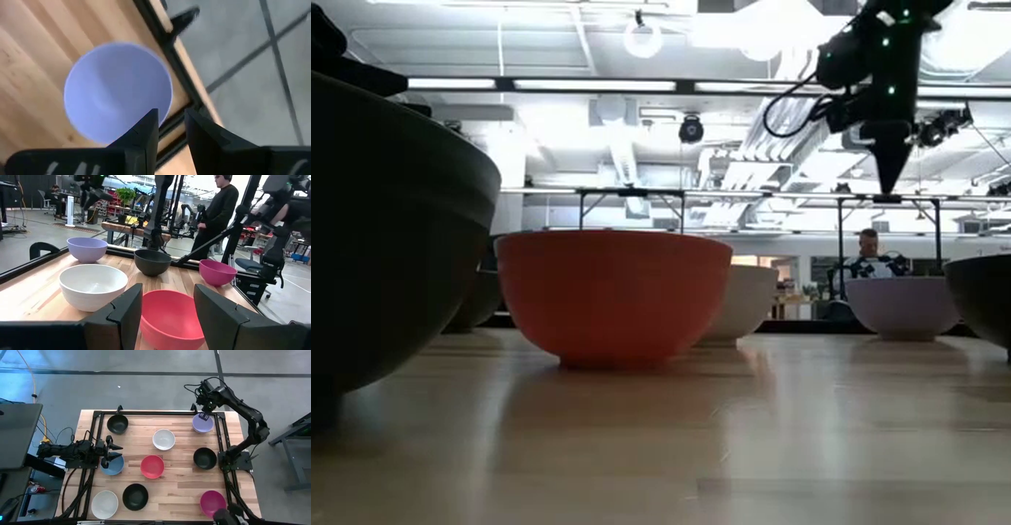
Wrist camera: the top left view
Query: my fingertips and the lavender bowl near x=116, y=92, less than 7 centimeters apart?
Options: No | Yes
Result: No
